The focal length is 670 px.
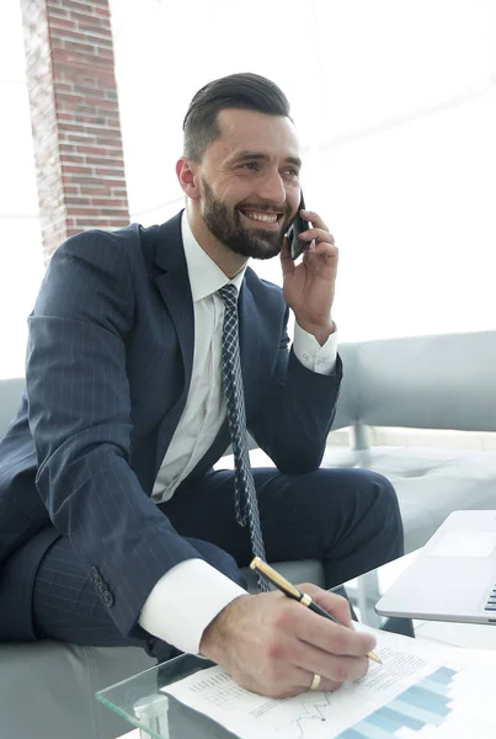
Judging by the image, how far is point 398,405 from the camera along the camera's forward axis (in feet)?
8.71

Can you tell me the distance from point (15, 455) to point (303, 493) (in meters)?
0.62

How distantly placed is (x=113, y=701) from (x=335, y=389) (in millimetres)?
928

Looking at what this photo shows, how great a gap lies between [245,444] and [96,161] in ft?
11.1

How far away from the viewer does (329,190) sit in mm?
5527

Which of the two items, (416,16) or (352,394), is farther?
(416,16)

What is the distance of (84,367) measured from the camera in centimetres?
103

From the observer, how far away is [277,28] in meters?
5.45

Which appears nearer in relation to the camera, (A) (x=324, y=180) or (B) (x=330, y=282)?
(B) (x=330, y=282)

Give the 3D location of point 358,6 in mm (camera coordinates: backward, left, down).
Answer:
(-4820, -801, -2621)

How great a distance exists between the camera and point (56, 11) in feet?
13.3

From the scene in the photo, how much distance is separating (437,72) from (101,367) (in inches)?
169

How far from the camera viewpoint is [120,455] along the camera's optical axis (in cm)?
98

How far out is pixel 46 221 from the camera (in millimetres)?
4438

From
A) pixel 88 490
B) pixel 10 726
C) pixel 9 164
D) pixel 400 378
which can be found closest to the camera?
pixel 88 490

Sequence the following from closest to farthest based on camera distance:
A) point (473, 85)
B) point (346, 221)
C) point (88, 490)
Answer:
point (88, 490) → point (473, 85) → point (346, 221)

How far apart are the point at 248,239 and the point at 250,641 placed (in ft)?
3.09

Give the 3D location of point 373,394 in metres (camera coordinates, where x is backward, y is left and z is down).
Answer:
(-2.73, -0.51, 0.10)

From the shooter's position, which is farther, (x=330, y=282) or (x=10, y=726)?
(x=330, y=282)

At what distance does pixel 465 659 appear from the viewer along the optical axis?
738 millimetres

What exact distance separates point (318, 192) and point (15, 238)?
4.33 m

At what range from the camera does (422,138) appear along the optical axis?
15.5 ft

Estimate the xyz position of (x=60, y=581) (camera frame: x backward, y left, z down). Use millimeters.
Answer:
(-1092, 306, 348)
